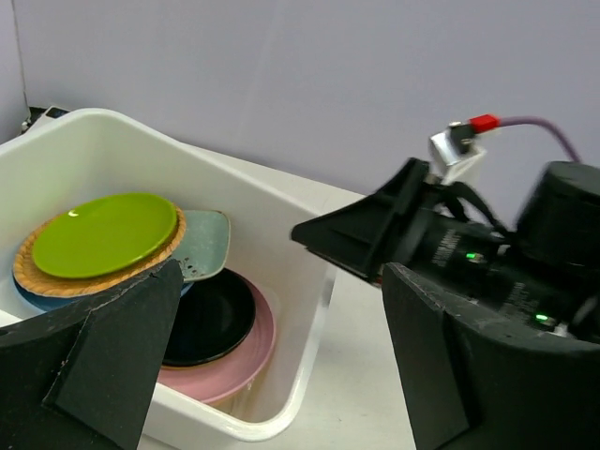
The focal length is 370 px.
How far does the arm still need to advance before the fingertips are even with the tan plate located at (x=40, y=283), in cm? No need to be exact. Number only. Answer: 10
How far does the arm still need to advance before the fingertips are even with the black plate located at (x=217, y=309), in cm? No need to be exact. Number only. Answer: 11
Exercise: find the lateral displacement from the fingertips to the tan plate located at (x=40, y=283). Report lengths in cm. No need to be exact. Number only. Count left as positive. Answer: +24
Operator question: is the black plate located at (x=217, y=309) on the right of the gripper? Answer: no
